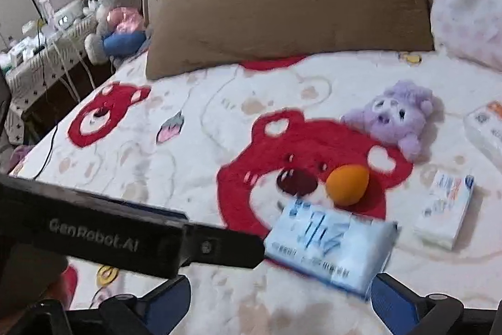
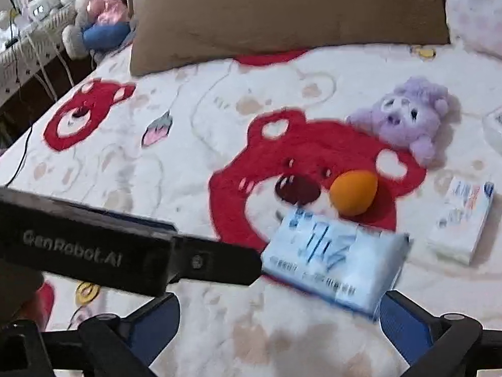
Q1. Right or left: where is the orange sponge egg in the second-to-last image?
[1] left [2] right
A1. 2

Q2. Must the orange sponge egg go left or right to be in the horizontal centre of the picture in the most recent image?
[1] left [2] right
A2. 1

